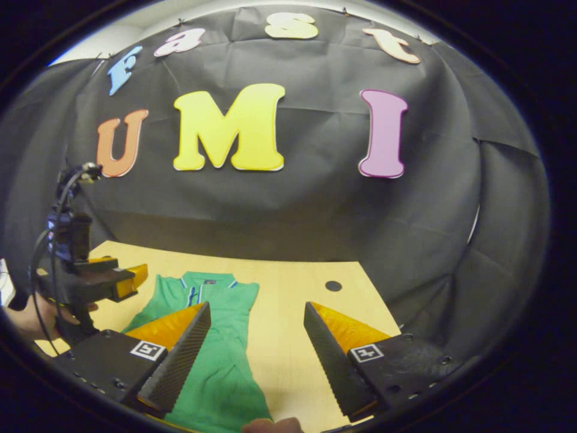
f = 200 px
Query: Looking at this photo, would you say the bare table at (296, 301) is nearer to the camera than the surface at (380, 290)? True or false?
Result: true
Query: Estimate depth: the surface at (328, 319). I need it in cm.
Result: ~11.2 cm
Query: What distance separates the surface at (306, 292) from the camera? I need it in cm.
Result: ~51.6 cm
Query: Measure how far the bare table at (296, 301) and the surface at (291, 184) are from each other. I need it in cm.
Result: ~36.6 cm
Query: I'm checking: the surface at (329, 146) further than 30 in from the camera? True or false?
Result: false
